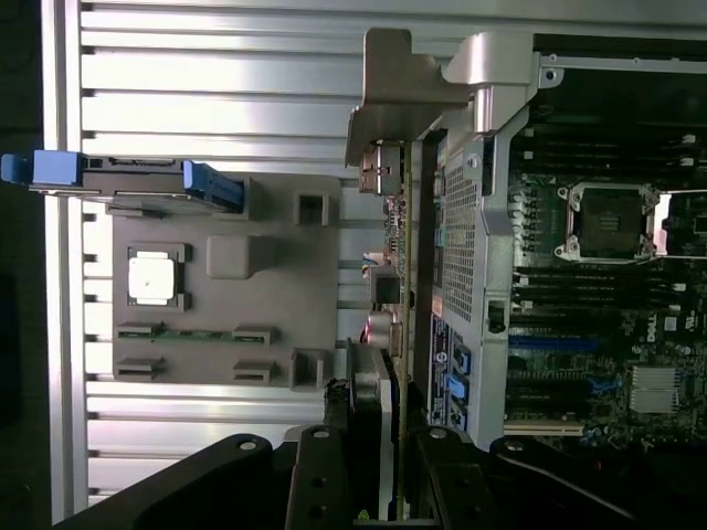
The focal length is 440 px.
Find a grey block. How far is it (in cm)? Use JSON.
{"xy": [234, 256], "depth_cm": 28.1}
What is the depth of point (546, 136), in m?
0.399
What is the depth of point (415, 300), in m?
0.417
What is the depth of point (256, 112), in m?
0.419
